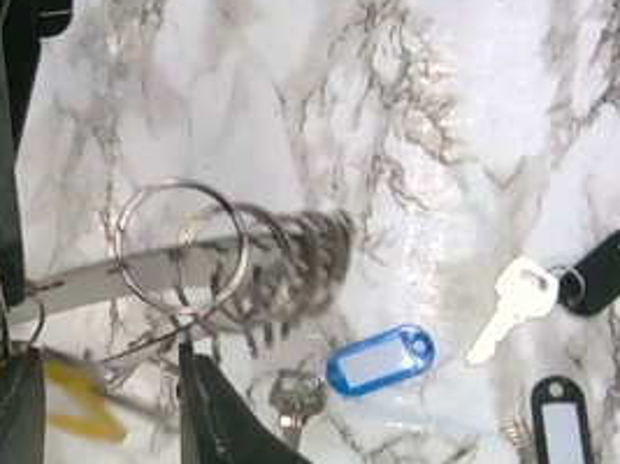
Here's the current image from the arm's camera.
So how far away from us is the point at x=453, y=388 in this picture (millimetres)? Tell me briefly.
Looks like 418 mm.

please estimate depth for the point at x=291, y=17
Measure in millimetres. Tell me briefly.
Its depth is about 456 mm.

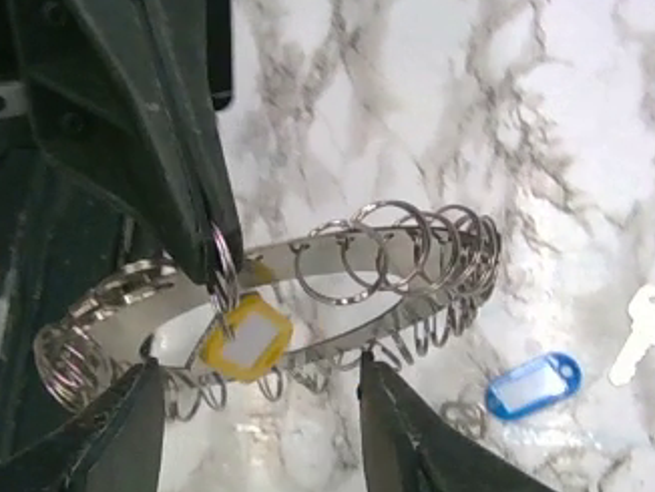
So how far away from us is the point at x=449, y=368 in this picture (millimetres)? Tell me briefly.
Looks like 404 mm.

please estimate depth for the point at x=181, y=452
Measure in millimetres. Tell me briefly.
Its depth is about 409 mm.

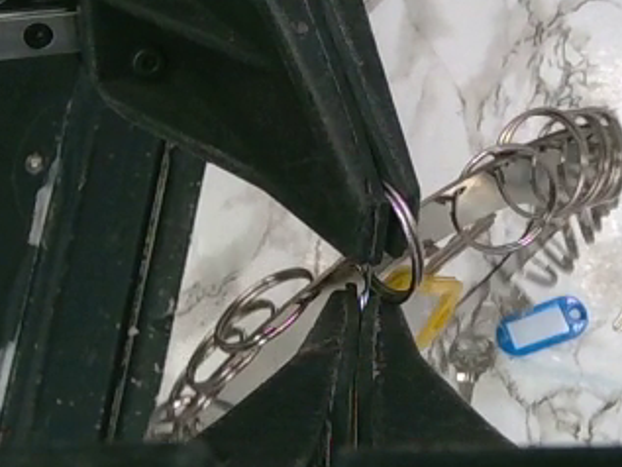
So how far away from us is the point at x=6, y=434 in this picture (millimetres)? Tell me briefly.
Looks like 463 mm.

please estimate depth for the point at x=48, y=171
Measure in millimetres. Tell me briefly.
Its depth is about 485 mm.

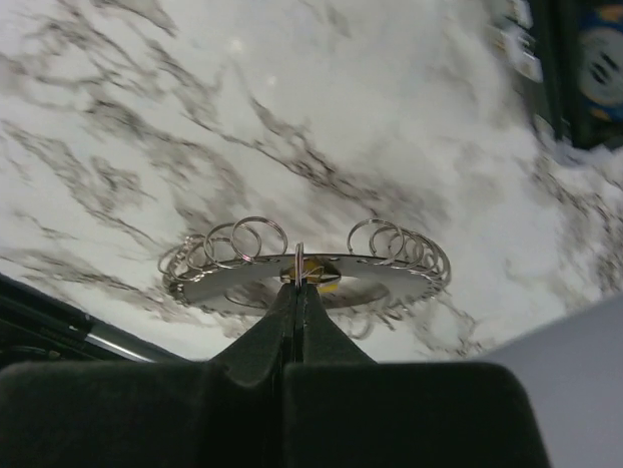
So how far away from us is the point at x=23, y=169 in this picture (millimetres)? Tell me briefly.
Looks like 206 mm.

please estimate depth for the point at x=285, y=42
Measure in millimetres. Tell me briefly.
Its depth is about 163 mm.

